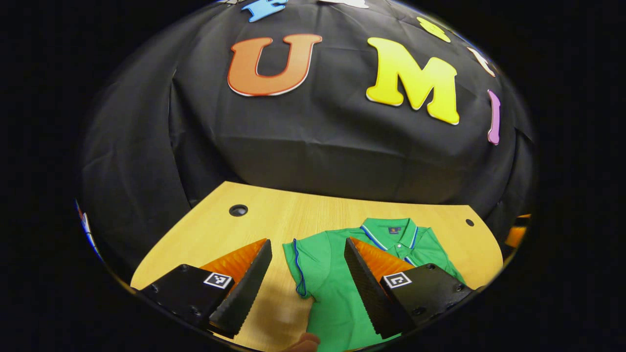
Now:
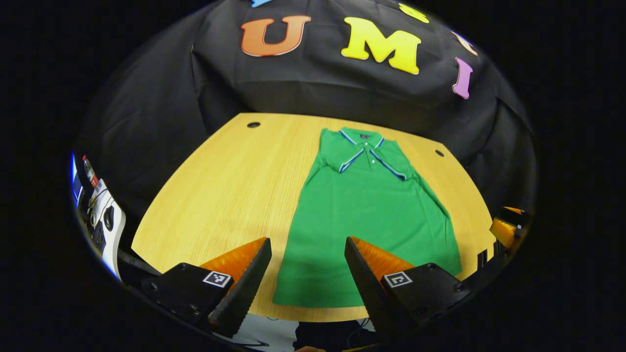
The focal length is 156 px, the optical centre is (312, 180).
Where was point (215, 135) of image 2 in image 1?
[185, 217]
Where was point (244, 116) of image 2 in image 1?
[230, 187]
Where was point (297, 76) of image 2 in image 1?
[301, 134]
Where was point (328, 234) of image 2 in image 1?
out of view
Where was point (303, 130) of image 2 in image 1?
[310, 226]
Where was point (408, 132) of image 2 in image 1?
[436, 204]
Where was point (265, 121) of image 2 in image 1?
[254, 202]
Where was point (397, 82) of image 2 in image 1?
[435, 140]
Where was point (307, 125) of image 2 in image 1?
[315, 215]
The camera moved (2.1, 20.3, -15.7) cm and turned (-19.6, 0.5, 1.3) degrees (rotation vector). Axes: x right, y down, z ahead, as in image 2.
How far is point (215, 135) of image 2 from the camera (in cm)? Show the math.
Match in image 1: (185, 217)
Lens distortion: too large to triangulate
Depth by eye: about 47.7 cm
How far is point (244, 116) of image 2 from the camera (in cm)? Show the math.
Match in image 1: (230, 187)
Lens distortion: too large to triangulate
Depth by eye: about 61.8 cm
